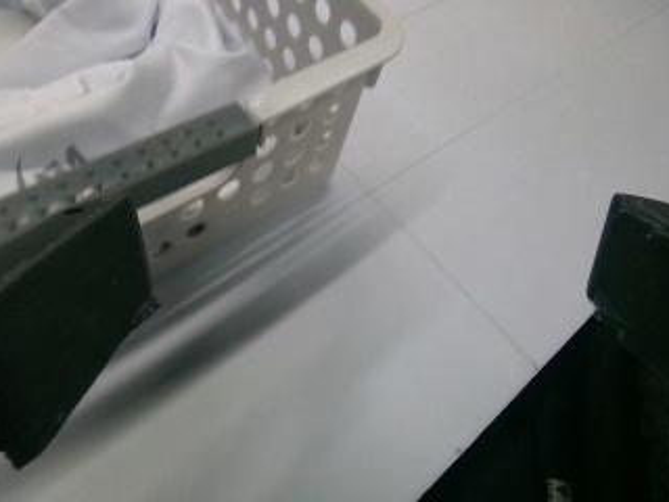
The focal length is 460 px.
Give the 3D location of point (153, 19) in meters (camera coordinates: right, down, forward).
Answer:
(-0.078, -0.100, 0.195)

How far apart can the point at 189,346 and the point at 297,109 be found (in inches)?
3.86

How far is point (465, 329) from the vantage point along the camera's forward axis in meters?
0.191

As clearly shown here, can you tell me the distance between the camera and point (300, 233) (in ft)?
0.665

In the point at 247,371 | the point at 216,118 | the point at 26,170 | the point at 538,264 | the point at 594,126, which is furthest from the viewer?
the point at 594,126

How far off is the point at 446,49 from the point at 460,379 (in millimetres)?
206

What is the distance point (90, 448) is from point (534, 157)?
0.243 metres

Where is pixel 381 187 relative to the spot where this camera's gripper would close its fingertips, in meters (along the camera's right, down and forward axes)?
(0.018, -0.027, 0.115)

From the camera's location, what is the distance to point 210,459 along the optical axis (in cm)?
15.3

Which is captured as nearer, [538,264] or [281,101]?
[281,101]

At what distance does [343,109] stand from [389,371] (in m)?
0.102

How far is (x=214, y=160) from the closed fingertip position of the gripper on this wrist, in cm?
4.2

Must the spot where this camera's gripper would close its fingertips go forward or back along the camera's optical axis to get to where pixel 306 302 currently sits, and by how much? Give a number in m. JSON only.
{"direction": "forward", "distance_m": 0.079}

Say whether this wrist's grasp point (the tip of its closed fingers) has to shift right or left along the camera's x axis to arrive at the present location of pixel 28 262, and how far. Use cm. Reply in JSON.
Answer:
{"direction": "left", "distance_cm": 4.6}

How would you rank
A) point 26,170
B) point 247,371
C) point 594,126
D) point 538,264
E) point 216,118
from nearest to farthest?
point 216,118, point 26,170, point 247,371, point 538,264, point 594,126

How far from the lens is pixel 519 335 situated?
19.4 cm

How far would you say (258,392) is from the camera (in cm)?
16.7

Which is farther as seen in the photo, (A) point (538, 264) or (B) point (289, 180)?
(A) point (538, 264)

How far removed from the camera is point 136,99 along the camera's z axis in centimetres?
15.3

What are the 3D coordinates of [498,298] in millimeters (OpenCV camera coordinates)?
(73, 21, 201)

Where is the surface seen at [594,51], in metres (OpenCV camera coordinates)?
(0.177, -0.136, 0.306)

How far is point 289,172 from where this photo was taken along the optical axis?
0.184 m

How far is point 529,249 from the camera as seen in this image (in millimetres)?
217

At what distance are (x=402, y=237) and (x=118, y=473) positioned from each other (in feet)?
0.471

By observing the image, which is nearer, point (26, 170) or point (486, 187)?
point (26, 170)

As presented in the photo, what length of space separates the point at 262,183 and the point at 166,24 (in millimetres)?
82

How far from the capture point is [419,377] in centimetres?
17.8
